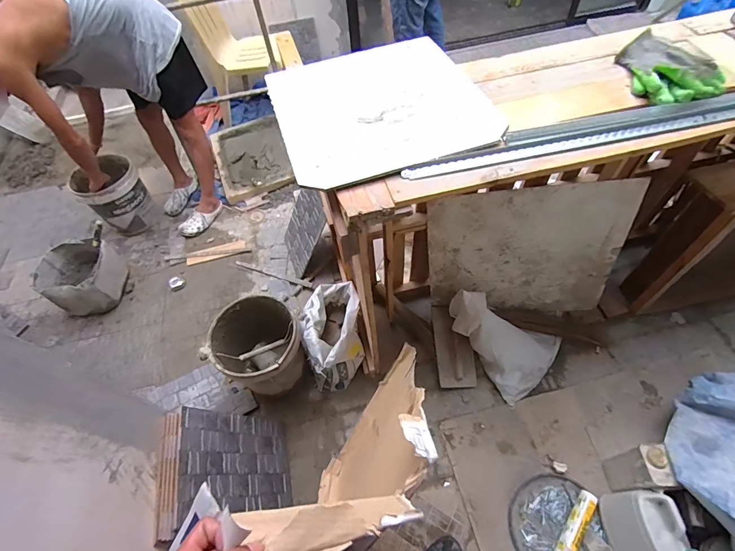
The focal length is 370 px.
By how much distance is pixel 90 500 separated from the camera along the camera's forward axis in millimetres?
697

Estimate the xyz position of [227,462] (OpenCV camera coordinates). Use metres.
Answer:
(-0.414, 0.551, 1.083)

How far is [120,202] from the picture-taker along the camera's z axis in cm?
174.5

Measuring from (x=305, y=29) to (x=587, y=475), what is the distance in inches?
103.90

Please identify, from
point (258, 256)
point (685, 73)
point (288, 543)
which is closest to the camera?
point (288, 543)

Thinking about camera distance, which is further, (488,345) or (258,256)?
(258,256)

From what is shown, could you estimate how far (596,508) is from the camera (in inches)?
44.67

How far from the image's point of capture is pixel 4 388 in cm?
60.1

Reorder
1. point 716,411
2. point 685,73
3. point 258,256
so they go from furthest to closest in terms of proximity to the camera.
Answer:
1. point 258,256
2. point 716,411
3. point 685,73

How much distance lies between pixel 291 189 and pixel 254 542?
183.4cm

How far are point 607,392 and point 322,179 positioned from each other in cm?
130.0

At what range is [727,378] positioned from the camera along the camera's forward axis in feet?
3.63

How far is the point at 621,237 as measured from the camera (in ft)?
4.01

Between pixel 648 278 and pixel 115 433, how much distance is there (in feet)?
5.74

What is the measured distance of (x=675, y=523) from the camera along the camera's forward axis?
938 millimetres

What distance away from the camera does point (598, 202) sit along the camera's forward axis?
112.4 cm

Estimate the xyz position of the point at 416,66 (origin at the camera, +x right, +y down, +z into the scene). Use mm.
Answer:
(115, -490, 862)

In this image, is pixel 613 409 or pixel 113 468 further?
pixel 613 409

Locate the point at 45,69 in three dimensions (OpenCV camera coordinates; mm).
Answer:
(-1081, -691, 1232)

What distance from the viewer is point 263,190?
200.7 cm

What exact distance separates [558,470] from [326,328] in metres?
0.93

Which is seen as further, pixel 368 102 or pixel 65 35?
pixel 65 35

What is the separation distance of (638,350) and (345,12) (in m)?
2.41
